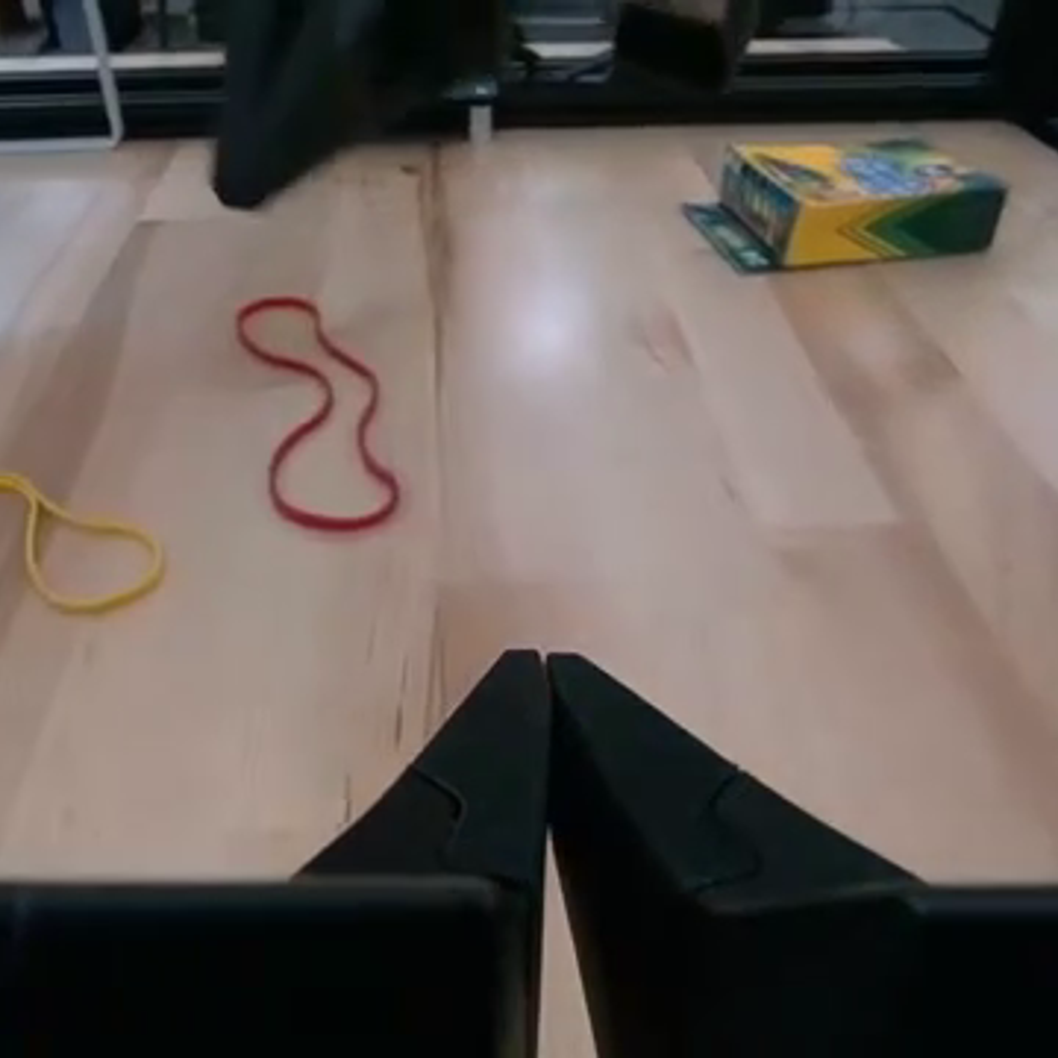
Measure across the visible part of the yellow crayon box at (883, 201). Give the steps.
Physical size ≈ 11.3 cm
Endpoints: (727, 207), (1003, 197)
Size in the image = √((1003 - 727)² + (207 - 197)²) = 276 px
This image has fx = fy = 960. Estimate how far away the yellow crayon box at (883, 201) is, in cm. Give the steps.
Depth = focal length × physical size / size in the image = 960 × 11.3 / 276 = 39.3 cm
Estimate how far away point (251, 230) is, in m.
0.438
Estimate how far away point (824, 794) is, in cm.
20.4
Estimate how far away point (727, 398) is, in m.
0.323
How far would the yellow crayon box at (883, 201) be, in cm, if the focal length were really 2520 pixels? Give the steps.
Depth = focal length × physical size / size in the image = 2520 × 11.3 / 276 = 103.2 cm
